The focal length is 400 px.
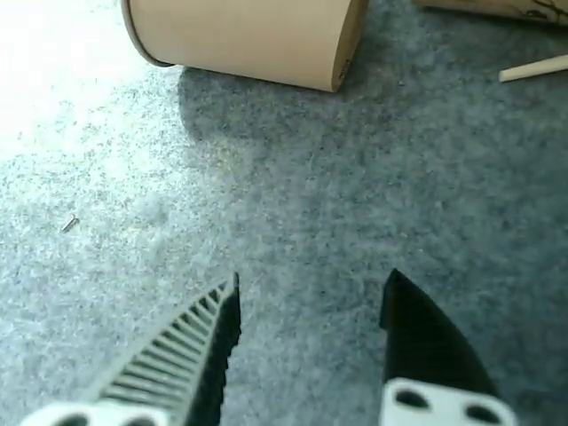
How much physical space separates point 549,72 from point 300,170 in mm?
101

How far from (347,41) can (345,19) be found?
0.057 ft

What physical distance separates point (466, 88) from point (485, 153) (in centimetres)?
2.7

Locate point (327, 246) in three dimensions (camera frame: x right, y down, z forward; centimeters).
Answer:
(1.9, 1.5, 15.3)

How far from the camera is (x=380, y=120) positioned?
15.8 centimetres

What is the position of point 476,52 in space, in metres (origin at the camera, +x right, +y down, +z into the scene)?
(0.078, -0.061, 0.159)

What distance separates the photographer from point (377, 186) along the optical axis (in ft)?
0.50

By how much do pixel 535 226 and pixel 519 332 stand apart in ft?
0.12

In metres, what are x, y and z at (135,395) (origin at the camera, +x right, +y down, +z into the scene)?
(-0.028, 0.037, 0.079)

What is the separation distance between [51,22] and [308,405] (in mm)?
237

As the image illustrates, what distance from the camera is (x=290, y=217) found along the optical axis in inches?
6.25

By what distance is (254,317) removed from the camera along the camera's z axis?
155 millimetres

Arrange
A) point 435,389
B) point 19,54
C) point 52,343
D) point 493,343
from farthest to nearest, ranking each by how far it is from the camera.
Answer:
point 19,54 → point 52,343 → point 493,343 → point 435,389

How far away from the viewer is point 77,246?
18.6 cm

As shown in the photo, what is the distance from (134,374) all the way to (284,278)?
0.08 m

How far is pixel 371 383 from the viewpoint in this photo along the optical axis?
142 mm

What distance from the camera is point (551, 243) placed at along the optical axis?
0.14 m

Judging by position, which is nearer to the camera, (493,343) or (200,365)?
(200,365)

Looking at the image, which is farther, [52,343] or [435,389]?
[52,343]

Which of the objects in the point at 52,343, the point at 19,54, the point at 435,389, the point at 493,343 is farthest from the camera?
the point at 19,54

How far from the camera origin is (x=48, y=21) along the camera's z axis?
227mm

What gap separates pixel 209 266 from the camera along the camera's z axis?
166 millimetres

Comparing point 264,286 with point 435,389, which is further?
point 264,286
